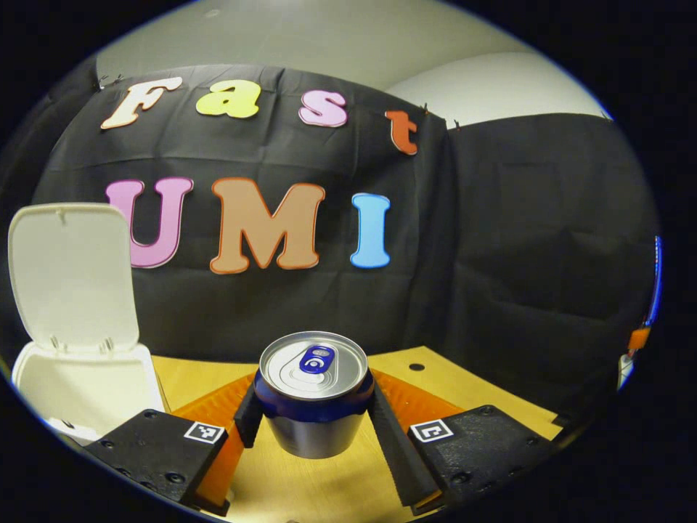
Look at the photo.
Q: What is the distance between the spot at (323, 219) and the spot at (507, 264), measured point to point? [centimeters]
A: 80.7 centimeters
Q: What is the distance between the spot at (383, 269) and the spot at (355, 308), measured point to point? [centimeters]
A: 17.7 centimeters
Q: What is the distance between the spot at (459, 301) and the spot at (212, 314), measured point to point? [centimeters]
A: 90.0 centimeters
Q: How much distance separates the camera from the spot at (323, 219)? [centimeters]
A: 68.6 centimeters
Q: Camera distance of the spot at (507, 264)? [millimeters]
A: 835 millimeters
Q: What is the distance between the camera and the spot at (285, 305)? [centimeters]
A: 67.5 centimeters
